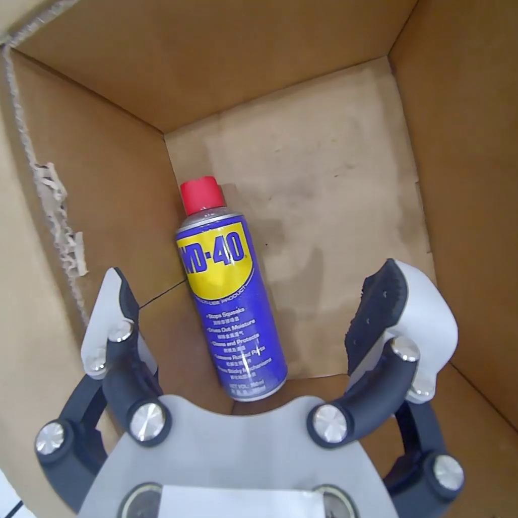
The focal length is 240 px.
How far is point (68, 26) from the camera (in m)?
0.101
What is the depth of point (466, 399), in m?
0.180
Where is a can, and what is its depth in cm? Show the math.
Position in the image: (230, 308)
Opposite edges: (195, 179), (260, 399)
Size in pixels = sqrt((260 - 195)**2 + (399 - 179)**2) = 229 px
Physical size ~ 19.4 cm
Depth = focal length * physical size / size in pixels = 240 * 19.4 / 229 = 20.3 cm
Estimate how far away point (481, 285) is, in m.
0.156
